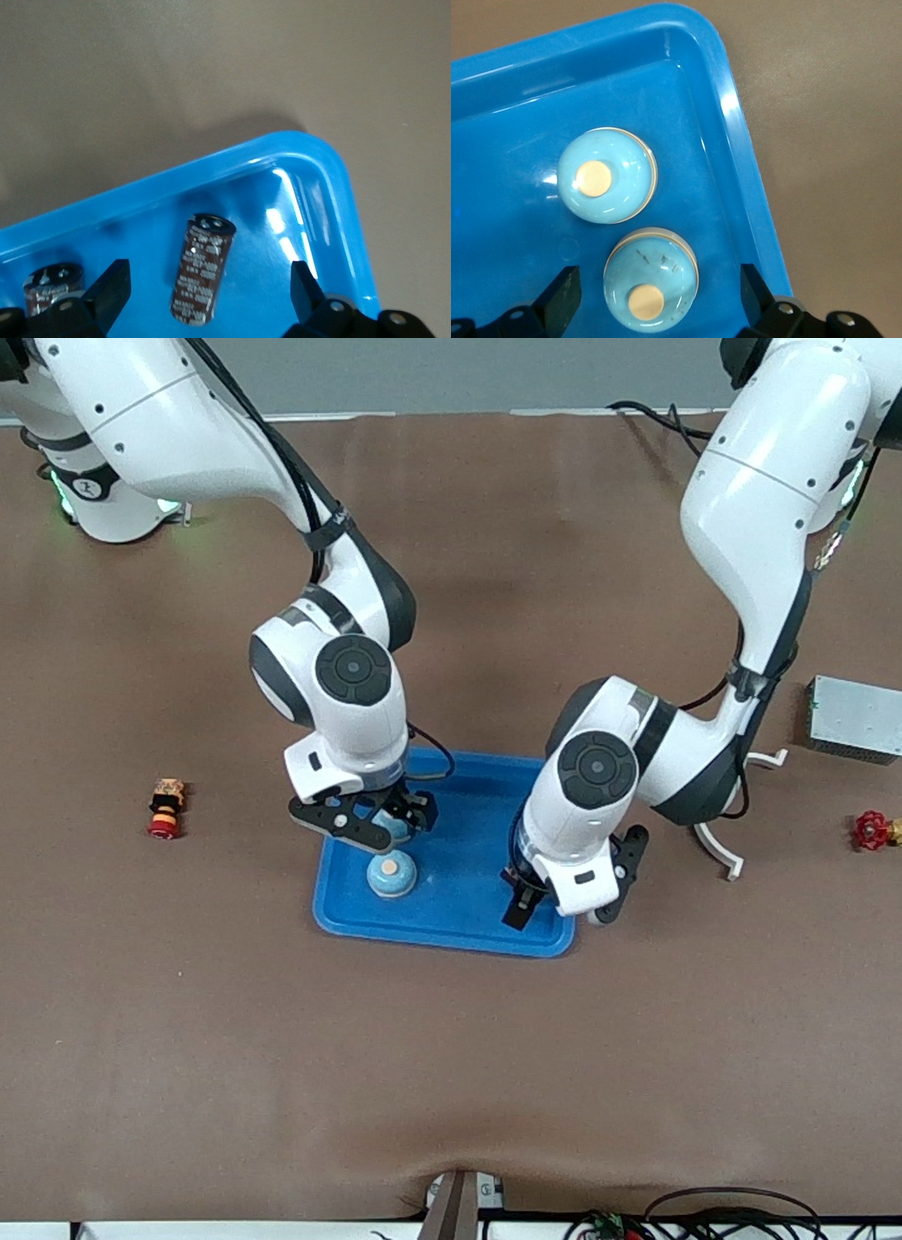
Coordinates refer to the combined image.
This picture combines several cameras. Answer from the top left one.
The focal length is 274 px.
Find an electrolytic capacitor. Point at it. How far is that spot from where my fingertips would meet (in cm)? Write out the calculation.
Where the fingertips would meet: at (210, 275), depth ≈ 16.4 cm
Electrolytic capacitor: at (201, 270), depth ≈ 15.2 cm
Ahead = object depth - fingertip depth = 15.2 - 16.4 = -1.2 cm
Right of the fingertips ≈ -0.4 cm
Down from the fingertips ≈ -0.8 cm
Straight-line distance = √(ahead² + right² + down²) = √((-1.2)² + (-0.4)² + (-0.8)²) = 1.5 cm
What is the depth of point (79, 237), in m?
0.17
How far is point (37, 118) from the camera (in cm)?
15.7
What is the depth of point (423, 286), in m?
0.20
